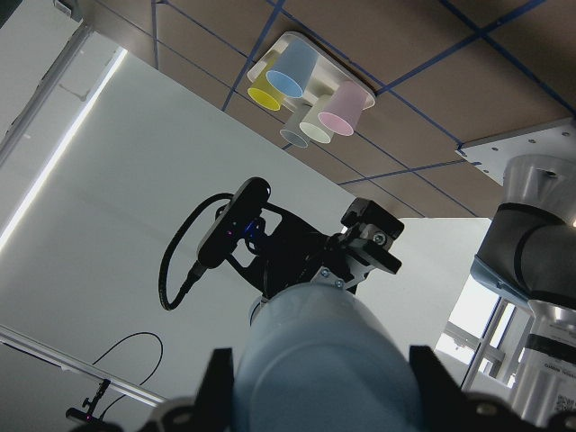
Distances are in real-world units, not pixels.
The Euclidean distance from point <356, 240> to point <162, 190> measures 2208 millimeters.
The camera sees point <222, 372> at a depth of 133 millimeters.
Between point <41, 218> and point <203, 70>, the lens is nearest to point <203, 70>.
Point <356, 240> appears at a camera distance of 274 millimeters.
Looking at point <162, 190> and point <329, 50>, the one further back is point <162, 190>.
The depth of point <121, 101> is 2287 millimeters.
